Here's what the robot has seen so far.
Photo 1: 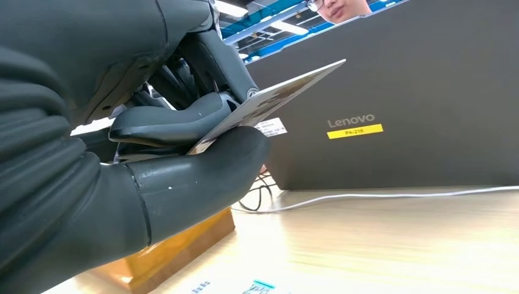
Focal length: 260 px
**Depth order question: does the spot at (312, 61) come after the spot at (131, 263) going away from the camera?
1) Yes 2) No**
1

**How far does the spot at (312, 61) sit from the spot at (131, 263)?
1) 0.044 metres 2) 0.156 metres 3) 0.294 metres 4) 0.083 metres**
3

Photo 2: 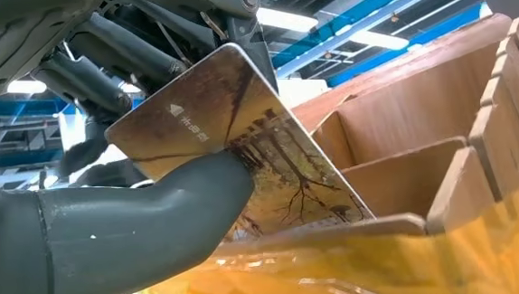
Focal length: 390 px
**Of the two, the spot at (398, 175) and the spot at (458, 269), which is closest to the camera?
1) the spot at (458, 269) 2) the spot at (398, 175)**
1

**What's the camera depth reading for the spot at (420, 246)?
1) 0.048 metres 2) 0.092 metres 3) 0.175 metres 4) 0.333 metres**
2

